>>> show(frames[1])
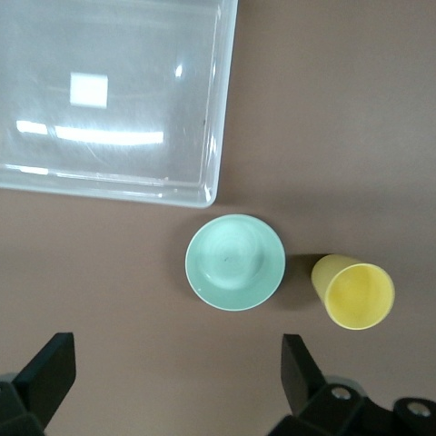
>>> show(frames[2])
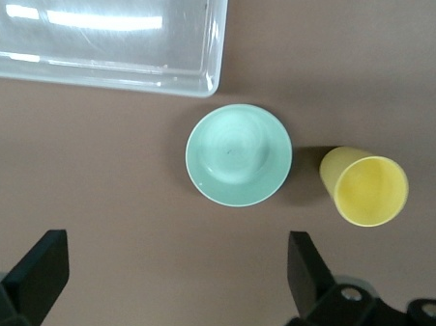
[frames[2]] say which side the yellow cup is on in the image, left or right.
Right.
